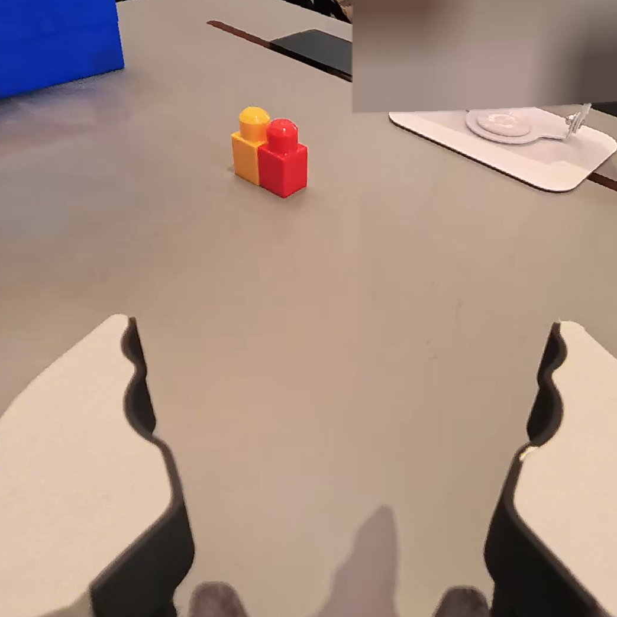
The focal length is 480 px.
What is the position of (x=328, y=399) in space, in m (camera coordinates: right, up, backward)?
(0.013, -0.057, -0.289)

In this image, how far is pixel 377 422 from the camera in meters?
0.278

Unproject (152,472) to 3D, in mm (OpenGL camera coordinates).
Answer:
(-24, -26, -76)

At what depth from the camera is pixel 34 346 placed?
0.317 m

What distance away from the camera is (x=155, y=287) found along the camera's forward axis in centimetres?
35.7

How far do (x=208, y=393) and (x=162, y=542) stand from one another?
22.9cm

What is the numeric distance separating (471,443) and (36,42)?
1.951ft

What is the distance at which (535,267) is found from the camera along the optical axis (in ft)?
1.248

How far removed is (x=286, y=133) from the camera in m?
0.412

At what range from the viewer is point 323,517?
237 millimetres

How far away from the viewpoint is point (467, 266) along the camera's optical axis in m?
0.379

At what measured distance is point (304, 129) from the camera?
0.538m

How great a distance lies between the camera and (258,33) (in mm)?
745

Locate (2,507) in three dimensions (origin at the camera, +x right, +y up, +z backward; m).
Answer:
(-0.045, -0.030, -0.071)
